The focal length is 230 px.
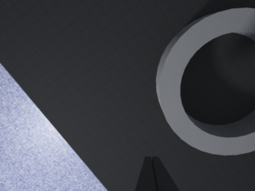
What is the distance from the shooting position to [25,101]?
896 millimetres

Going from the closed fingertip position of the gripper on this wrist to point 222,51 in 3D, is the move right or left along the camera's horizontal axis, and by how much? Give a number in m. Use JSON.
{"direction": "right", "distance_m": 0.059}

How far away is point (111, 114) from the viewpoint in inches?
7.55

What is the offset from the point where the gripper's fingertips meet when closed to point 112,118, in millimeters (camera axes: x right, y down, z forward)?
(-28, -24, 49)

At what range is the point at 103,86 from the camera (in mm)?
186

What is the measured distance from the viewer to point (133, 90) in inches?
7.32

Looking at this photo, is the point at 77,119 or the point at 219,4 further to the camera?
the point at 77,119

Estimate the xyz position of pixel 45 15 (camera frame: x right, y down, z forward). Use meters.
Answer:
(-0.062, -0.061, 0.172)

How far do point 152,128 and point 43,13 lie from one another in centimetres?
12.6

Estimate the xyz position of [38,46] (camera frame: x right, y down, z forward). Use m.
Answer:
(-0.070, -0.038, 0.179)

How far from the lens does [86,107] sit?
7.50 inches

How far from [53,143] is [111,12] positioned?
86.4 cm

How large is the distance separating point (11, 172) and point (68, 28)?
1.006 m

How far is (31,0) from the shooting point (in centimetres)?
17.0

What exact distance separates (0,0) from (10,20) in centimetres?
1.5

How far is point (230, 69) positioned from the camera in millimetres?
179

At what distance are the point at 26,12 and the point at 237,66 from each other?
0.550ft

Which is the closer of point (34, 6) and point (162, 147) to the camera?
point (34, 6)

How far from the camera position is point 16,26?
175mm

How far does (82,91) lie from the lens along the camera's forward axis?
18.7cm

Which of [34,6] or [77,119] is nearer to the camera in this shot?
[34,6]

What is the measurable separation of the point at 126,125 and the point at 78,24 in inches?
3.56

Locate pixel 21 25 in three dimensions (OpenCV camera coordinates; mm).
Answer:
(-82, -54, 175)

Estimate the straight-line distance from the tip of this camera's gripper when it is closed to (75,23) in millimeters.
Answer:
117
